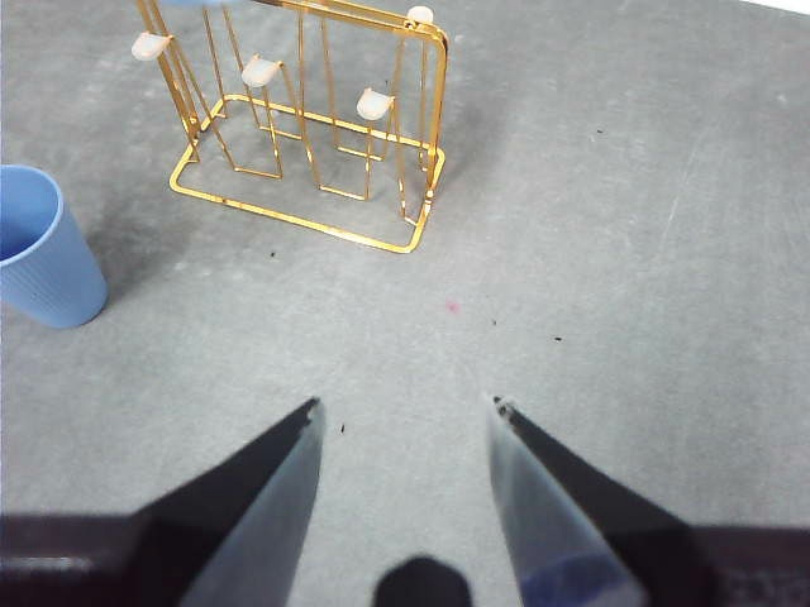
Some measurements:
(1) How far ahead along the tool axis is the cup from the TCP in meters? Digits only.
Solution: 0.242
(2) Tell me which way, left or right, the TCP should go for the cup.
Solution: left
